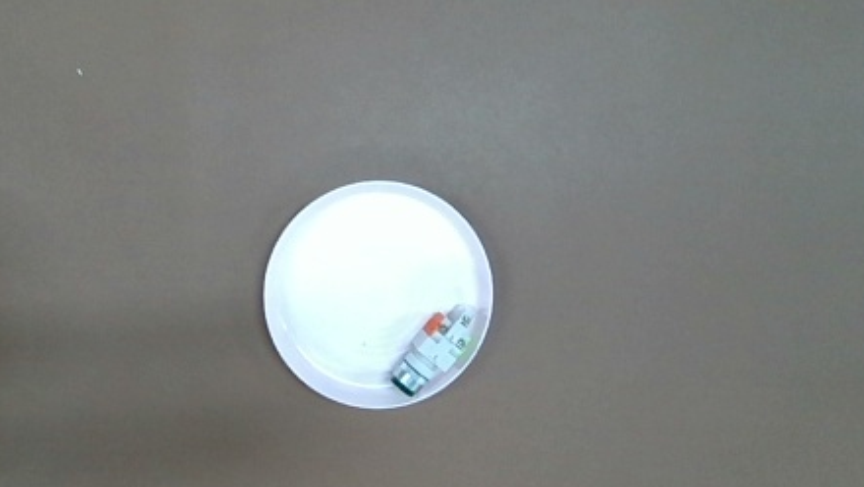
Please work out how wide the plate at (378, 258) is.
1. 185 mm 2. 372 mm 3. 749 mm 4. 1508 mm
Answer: 1
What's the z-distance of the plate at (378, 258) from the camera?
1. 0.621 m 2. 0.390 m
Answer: 1
